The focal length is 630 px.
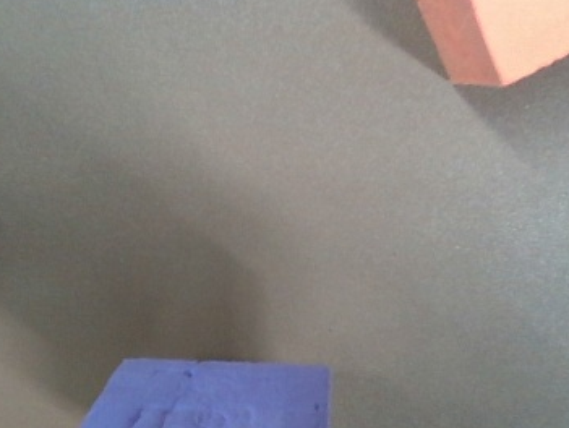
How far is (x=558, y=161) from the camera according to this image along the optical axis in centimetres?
19.6

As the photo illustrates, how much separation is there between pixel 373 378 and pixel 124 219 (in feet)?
0.33

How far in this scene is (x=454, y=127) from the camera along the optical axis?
0.643 feet

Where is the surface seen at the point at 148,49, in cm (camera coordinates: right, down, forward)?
(-4.2, -5.0, 19.6)

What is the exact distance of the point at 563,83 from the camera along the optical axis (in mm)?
192

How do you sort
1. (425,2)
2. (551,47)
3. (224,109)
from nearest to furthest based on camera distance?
(551,47)
(425,2)
(224,109)

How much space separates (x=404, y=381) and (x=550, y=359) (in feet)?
0.16

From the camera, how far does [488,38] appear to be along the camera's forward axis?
0.445 feet

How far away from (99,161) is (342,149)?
78mm

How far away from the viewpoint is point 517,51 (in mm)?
136

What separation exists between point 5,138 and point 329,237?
0.364 feet

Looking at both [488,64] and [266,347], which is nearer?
[488,64]

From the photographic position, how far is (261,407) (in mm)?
151

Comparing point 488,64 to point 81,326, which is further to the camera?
point 81,326

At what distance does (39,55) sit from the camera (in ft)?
0.65

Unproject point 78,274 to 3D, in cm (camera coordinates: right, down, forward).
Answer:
(-7.1, 2.1, 21.2)

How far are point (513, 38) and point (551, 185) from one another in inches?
3.02

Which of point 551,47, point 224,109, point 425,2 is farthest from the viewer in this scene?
point 224,109

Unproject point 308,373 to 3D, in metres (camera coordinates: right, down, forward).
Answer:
(0.007, 0.044, 0.170)

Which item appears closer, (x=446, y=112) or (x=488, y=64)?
(x=488, y=64)

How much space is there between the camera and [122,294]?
0.21 meters

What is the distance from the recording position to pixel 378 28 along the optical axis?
0.19 meters

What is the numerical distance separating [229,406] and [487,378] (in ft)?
0.33
